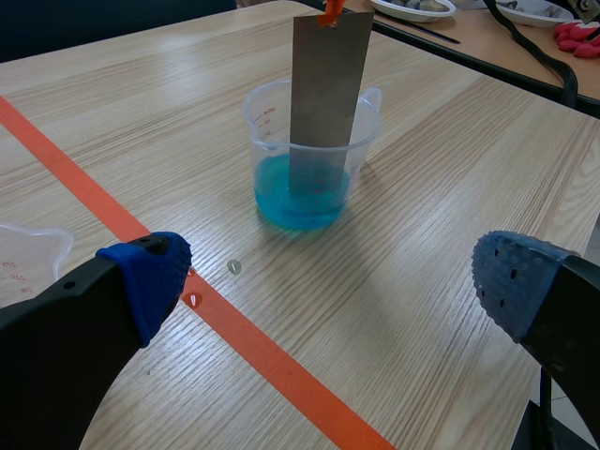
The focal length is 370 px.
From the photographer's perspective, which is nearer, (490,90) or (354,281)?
(354,281)

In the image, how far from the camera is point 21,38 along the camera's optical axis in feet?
1.505

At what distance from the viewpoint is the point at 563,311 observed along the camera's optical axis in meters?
0.081

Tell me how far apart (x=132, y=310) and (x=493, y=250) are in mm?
95

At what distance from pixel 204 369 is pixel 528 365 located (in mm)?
201

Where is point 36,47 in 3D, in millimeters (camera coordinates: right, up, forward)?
(-345, 239, 470)

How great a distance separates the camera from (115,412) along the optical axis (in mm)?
193

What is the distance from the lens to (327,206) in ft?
0.904

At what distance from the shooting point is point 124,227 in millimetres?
279

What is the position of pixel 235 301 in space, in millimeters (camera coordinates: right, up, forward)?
(-45, -46, 244)

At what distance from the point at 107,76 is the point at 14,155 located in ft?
0.528

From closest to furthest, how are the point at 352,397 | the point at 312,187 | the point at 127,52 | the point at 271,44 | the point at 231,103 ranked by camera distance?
the point at 352,397 < the point at 312,187 < the point at 231,103 < the point at 127,52 < the point at 271,44

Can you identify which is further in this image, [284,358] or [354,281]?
[354,281]

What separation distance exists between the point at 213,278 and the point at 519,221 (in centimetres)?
26.8

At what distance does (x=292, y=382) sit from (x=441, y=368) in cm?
9.2

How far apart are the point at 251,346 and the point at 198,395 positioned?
0.040 m

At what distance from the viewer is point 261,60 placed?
19.73 inches

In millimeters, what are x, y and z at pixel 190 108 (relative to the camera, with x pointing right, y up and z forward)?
(-123, 136, 401)

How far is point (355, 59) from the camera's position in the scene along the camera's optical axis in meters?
0.206

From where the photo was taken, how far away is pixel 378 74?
1.661 ft

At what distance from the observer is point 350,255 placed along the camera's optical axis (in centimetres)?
28.0

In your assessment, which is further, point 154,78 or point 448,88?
point 448,88

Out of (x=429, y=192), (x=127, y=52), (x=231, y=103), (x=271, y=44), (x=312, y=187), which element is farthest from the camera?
(x=271, y=44)
